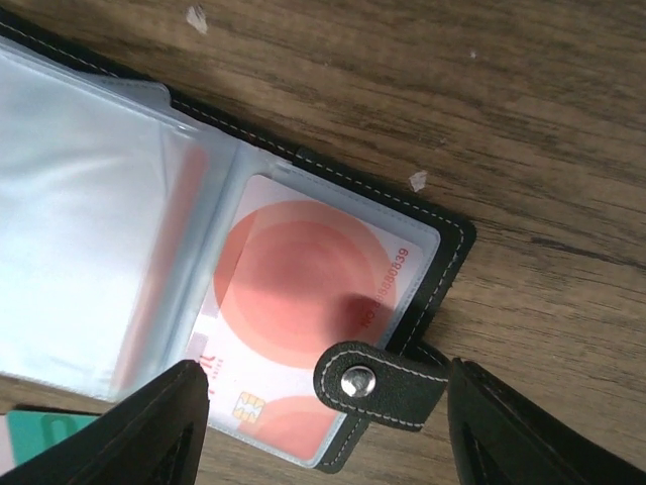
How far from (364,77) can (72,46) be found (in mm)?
83

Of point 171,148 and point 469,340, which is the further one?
point 469,340

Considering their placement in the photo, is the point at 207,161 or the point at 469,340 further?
the point at 469,340

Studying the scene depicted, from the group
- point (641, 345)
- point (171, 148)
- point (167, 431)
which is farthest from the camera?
point (641, 345)

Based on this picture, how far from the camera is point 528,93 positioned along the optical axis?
0.11 m

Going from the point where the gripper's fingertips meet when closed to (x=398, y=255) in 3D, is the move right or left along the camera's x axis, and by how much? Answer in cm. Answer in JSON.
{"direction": "right", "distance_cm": 2.1}

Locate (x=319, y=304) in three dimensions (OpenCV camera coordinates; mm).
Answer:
(0, 19, 119)

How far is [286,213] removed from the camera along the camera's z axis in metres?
0.11

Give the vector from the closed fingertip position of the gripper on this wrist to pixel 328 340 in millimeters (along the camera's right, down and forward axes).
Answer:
(1, -4, 27)

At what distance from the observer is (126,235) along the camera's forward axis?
10.8 centimetres

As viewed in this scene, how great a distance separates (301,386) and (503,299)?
0.230 ft

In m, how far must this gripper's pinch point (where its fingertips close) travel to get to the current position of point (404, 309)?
0.04

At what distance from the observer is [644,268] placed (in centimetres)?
11.8

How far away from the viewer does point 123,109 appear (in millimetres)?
97

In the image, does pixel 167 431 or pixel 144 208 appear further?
pixel 144 208

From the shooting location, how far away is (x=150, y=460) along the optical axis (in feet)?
0.23

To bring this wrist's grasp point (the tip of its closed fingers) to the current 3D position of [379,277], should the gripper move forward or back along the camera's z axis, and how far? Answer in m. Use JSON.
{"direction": "forward", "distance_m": 0.020}

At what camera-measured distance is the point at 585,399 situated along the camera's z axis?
0.434 feet

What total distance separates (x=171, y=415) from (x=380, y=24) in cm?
10.6

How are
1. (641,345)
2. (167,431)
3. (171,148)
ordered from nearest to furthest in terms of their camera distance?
(167,431)
(171,148)
(641,345)

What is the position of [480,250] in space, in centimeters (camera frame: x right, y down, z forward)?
(4.9, 0.2, 12.0)

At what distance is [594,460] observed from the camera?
0.05 m

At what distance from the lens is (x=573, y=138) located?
0.11 meters

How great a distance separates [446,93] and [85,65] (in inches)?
4.01

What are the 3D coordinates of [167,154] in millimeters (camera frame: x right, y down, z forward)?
(-40, -23, 101)

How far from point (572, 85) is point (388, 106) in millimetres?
50
